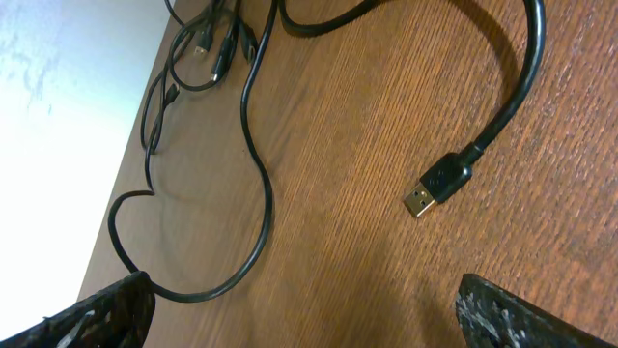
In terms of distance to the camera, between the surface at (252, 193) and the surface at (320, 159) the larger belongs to the surface at (252, 193).
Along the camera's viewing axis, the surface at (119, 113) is 525 millimeters out.
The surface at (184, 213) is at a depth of 329 millimeters.
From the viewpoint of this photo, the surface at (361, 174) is 184 millimeters away.
